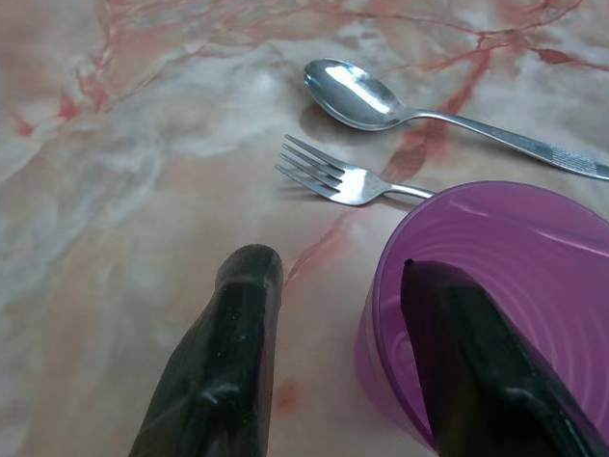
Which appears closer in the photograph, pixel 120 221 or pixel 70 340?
pixel 70 340

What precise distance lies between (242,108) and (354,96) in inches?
2.50

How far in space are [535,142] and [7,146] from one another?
0.286 metres

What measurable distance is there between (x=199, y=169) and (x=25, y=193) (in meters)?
0.085

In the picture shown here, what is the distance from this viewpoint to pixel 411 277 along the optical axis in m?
0.092

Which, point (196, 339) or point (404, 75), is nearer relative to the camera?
point (196, 339)

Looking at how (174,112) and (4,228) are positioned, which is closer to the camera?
(4,228)

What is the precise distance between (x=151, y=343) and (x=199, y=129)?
0.371ft

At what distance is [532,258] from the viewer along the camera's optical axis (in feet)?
0.404

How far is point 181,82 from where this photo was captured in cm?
22.4

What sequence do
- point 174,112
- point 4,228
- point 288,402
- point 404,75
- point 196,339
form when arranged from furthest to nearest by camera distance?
point 404,75, point 174,112, point 4,228, point 288,402, point 196,339

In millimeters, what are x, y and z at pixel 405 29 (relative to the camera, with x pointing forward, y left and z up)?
(254, -67, 132)

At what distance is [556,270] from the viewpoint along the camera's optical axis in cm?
12.1

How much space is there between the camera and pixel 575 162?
21.2 centimetres

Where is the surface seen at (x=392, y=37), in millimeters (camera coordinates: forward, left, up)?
(250, -57, 125)

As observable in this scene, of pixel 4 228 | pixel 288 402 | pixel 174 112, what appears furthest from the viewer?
pixel 174 112

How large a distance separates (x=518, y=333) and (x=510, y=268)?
0.219 ft

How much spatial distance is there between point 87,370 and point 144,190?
85mm

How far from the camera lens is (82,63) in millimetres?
227

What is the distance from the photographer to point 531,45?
254mm

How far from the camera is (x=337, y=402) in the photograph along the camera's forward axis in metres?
0.156

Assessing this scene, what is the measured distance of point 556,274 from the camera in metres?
0.121

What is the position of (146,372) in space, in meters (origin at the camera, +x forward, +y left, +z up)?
(0.157, 0.064, -0.059)
